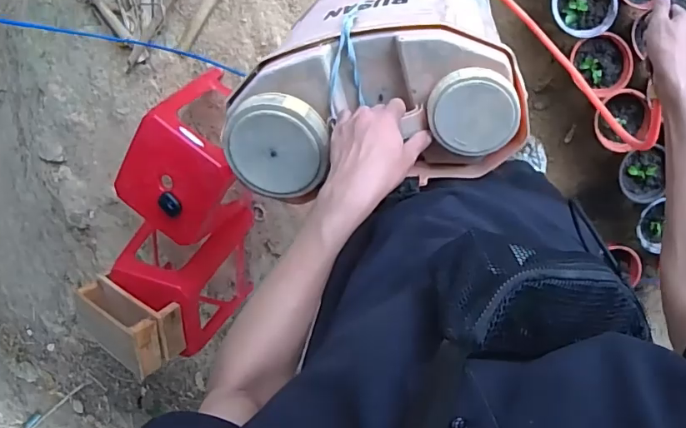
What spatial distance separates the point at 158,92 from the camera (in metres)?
1.500

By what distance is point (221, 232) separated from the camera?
1430 mm

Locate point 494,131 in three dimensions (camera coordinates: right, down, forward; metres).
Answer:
(0.172, -0.093, 0.562)

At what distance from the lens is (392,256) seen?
0.493m

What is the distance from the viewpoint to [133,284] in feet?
4.051

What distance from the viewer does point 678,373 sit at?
269 mm

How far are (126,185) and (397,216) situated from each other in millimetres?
809

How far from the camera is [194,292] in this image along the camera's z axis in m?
1.285

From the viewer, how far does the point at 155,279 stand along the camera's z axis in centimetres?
124.6

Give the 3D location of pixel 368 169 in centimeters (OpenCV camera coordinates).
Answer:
(2.5, -4.4, 50.8)

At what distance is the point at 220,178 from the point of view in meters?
1.133

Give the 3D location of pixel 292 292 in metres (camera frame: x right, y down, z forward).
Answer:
(-0.049, 0.074, 0.480)

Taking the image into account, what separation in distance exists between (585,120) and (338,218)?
1100mm

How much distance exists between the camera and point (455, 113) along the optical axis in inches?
21.93
